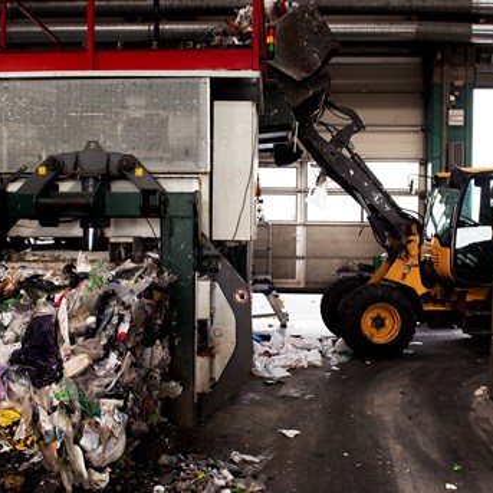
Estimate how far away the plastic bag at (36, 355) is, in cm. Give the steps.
Opposite edges: (37, 315), (37, 388)
Actual size ≈ 30.7 cm
Size in the image = 388 - 315 = 73 px
Focal length ≈ 570 px
Depth = focal length · actual size / size in the image = 570 · 30.7 / 73 = 239.7 cm
